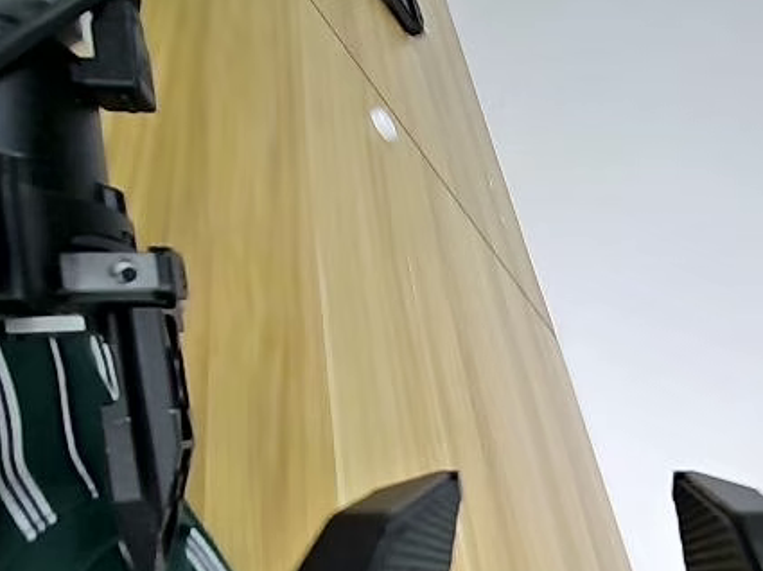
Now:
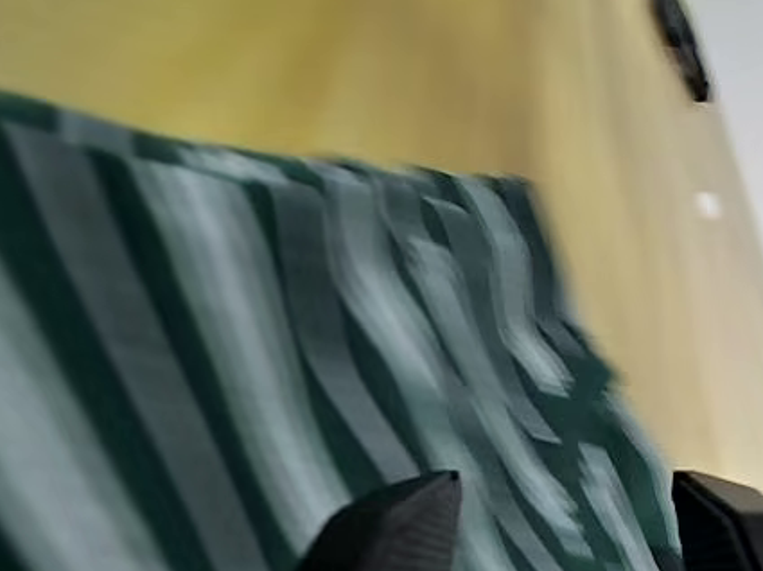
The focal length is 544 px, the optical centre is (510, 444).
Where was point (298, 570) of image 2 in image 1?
on the gripper
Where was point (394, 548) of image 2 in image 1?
on the gripper
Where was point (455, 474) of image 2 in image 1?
on the gripper
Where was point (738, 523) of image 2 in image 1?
on the gripper
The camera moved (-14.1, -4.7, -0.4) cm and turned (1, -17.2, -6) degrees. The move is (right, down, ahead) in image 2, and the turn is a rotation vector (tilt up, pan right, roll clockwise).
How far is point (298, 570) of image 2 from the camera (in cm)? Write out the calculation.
Match in image 1: it moves with the camera, so can't triangulate
Depth by eye ≈ 6.7 cm
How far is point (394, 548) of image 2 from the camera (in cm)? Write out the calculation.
Match in image 1: it moves with the camera, so can't triangulate
Depth by eye ≈ 7.1 cm
